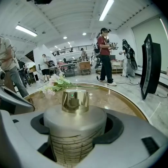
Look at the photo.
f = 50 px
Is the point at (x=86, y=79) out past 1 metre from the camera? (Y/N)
Y
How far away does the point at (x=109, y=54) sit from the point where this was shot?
1.14 metres
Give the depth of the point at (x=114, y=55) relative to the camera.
2.94 metres
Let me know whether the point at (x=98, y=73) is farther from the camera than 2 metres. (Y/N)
Y
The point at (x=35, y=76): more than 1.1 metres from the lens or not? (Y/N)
Y
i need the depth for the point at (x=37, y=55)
2.29 metres
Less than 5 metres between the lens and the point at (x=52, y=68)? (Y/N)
Y
